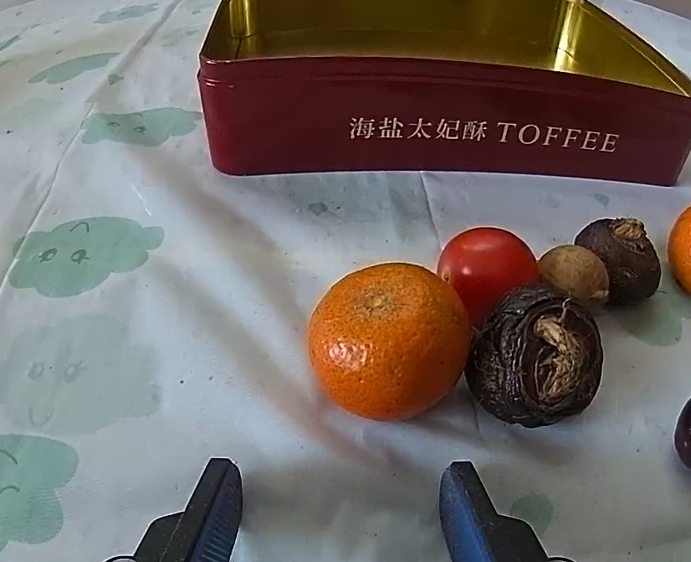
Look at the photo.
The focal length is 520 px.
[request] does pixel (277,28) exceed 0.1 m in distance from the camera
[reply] yes
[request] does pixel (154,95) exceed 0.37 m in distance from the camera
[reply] no
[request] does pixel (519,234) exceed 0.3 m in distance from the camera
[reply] no
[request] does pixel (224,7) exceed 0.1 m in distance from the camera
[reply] yes
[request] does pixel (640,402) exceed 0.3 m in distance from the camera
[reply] no
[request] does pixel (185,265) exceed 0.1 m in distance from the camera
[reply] yes
